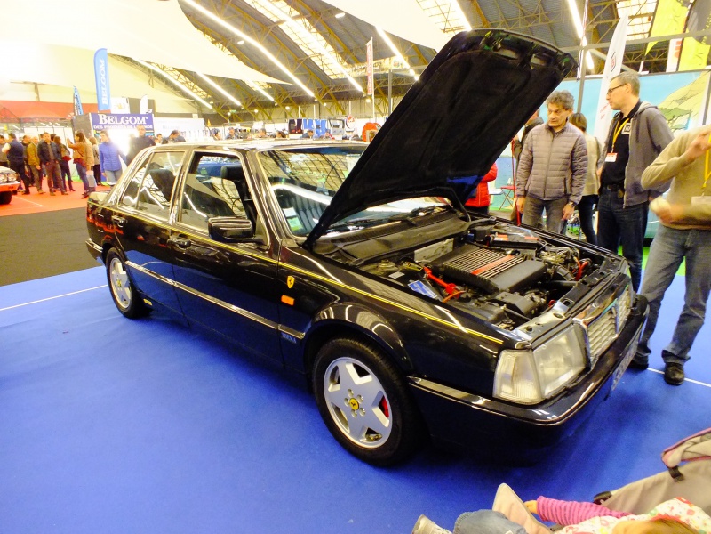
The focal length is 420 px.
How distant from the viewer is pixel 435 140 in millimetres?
2336

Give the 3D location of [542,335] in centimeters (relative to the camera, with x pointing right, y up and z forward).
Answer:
(72, -26, 161)

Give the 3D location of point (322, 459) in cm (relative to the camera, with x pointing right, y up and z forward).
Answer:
(-17, -97, 211)

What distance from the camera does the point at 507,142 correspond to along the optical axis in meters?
2.94

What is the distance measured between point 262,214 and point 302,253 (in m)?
0.36

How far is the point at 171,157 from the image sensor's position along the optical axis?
3.08 metres

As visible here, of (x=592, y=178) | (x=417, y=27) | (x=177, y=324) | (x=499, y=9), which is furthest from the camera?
(x=499, y=9)

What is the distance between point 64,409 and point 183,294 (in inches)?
37.8

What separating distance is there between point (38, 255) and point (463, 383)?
6.83 m

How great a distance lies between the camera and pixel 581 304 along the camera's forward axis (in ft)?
6.20

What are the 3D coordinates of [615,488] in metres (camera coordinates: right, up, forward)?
(1.16, -0.99, 1.87)

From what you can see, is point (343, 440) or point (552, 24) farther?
point (552, 24)

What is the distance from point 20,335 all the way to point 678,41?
15876mm

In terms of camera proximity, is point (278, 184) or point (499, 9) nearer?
point (278, 184)

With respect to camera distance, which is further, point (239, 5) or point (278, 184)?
point (239, 5)

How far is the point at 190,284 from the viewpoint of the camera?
2.77m

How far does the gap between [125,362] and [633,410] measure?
3335 millimetres

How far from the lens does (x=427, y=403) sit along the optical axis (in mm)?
1706

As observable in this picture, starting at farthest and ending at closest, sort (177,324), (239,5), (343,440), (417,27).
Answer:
(239,5) → (417,27) → (177,324) → (343,440)

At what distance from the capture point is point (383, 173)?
85.4 inches

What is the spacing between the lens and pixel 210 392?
2680mm

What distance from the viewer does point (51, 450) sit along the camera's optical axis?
2.22 metres

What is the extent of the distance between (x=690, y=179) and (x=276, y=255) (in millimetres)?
2278
